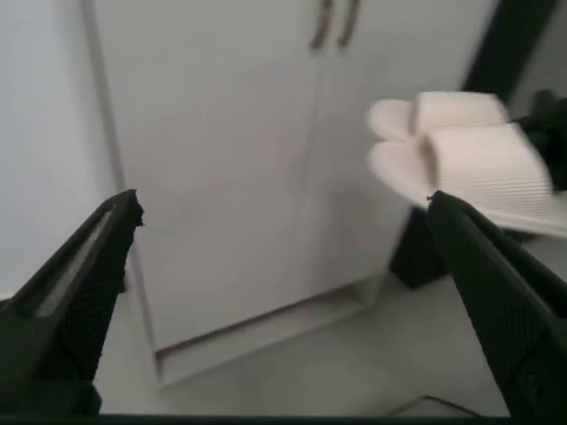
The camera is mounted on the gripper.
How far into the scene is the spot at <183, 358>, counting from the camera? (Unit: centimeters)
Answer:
Close to 65.4 centimeters.
